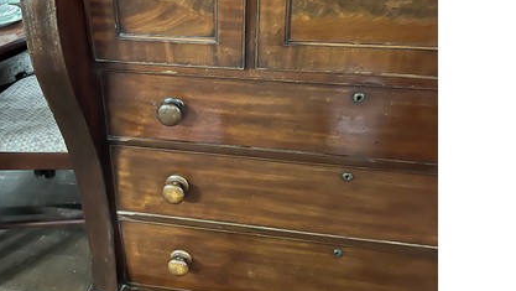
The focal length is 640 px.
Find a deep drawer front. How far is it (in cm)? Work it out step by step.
Pixel: (277, 115)
Endpoints: (107, 103), (436, 128)
Apparent span = sqrt((436 - 107)^2 + (128 - 103)^2) = 330 px
Physical span ≈ 69.9 cm
Depth = focal length * physical span / apparent span = 640 * 69.9 / 330 = 135.6 cm
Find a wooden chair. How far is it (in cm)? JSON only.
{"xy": [11, 150], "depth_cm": 168.9}
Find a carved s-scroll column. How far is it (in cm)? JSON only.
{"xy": [72, 94], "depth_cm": 131.9}
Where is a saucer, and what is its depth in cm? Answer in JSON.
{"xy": [0, 19], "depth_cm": 191.1}
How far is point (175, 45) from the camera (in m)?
1.316
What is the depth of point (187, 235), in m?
1.527
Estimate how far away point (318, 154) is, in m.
1.373
